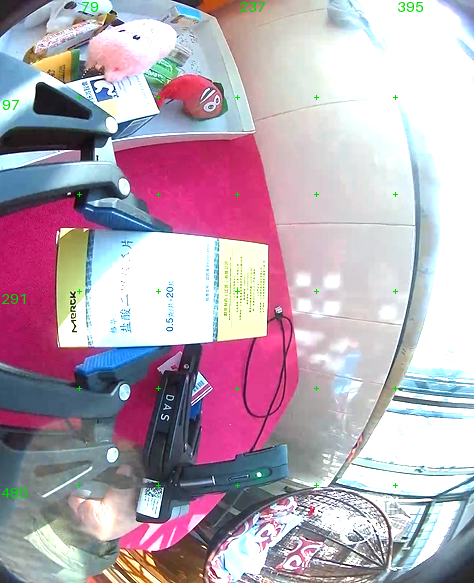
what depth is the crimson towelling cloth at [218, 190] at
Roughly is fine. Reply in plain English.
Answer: Depth: 0.27 m.
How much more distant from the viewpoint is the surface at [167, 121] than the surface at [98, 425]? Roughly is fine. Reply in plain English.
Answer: About 0.13 m.
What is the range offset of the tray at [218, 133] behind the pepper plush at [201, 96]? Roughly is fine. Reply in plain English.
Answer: The tray at [218, 133] is farther by 0.05 m.
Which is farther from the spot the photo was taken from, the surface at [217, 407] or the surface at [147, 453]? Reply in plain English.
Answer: It would be the surface at [217, 407].
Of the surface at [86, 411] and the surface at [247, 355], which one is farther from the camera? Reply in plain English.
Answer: The surface at [247, 355] lies farther out.
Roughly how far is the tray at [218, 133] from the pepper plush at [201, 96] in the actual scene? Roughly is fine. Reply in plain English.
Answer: approx 0.05 m
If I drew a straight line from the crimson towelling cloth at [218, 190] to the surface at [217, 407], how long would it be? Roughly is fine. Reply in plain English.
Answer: I get 0.31 m.
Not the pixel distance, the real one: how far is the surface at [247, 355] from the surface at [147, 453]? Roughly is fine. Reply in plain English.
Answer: Looks like 0.26 m.
